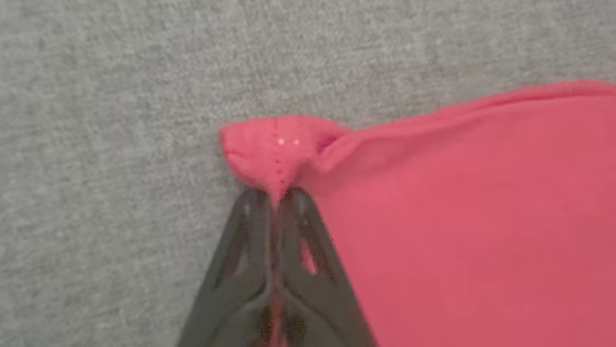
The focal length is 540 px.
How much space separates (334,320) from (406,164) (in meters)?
0.046

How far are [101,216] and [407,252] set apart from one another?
58 millimetres

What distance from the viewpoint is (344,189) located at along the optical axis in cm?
10.7

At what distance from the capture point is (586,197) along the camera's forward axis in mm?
122

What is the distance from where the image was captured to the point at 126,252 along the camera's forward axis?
0.094 meters

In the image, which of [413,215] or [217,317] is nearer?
[217,317]

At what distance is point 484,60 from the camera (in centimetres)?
12.4

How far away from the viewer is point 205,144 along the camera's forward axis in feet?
0.333

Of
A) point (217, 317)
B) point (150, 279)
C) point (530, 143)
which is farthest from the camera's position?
point (530, 143)

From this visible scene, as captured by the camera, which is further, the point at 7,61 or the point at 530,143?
the point at 530,143

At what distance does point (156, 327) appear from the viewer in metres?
0.094

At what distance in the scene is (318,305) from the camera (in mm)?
77

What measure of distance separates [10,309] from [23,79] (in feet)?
0.132

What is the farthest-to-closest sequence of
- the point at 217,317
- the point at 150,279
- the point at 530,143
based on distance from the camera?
the point at 530,143 > the point at 150,279 > the point at 217,317

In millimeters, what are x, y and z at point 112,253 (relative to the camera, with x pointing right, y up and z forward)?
(-34, -14, 94)

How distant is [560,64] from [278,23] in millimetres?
69

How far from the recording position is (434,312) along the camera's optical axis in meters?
0.108

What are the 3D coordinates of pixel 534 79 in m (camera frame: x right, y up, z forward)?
(0.052, 0.022, 0.127)

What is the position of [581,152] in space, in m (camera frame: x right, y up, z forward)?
(0.060, 0.005, 0.123)

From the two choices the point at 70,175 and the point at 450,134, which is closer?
the point at 70,175

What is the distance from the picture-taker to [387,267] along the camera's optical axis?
0.350 ft

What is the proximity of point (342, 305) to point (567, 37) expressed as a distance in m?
0.095

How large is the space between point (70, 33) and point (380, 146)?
63 millimetres
